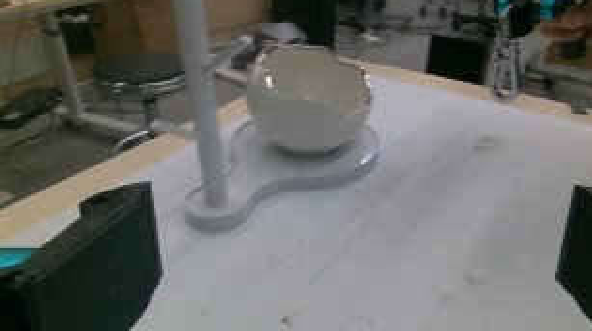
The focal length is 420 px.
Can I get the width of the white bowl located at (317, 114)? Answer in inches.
5.3 inches
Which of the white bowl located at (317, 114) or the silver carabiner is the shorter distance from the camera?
The silver carabiner
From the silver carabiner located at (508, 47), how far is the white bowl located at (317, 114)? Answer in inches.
6.8 inches
